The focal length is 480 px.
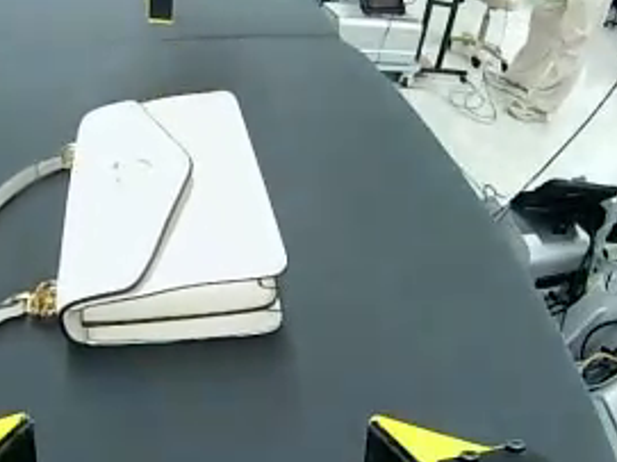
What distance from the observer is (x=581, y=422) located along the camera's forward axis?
0.295 m

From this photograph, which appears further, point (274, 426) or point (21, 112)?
point (21, 112)

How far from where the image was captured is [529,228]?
3.723 feet

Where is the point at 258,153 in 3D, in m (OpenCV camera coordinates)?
(-0.045, -0.071, 0.437)

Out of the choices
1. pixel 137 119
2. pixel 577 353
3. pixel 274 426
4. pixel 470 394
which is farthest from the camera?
pixel 577 353

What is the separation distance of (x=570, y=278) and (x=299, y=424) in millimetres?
1189

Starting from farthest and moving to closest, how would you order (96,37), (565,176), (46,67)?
(565,176) → (96,37) → (46,67)

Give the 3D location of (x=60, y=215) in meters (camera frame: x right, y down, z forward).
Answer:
(-0.195, -0.015, 0.346)

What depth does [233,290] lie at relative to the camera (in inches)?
10.15

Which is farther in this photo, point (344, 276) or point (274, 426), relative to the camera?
point (344, 276)

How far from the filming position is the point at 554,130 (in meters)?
2.394

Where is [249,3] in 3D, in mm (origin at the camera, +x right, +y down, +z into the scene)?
(-81, -376, 731)

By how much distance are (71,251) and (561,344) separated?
363 millimetres

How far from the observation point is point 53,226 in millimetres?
337

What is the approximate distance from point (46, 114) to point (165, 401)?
34.7cm

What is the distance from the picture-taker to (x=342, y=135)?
48.0cm

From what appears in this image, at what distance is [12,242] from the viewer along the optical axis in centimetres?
31.8

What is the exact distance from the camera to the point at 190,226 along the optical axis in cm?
27.9

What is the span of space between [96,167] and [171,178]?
2.37 inches

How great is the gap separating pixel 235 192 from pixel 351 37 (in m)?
1.958

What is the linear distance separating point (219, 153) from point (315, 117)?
189mm

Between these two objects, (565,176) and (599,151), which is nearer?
(565,176)

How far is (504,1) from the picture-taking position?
8.657 feet
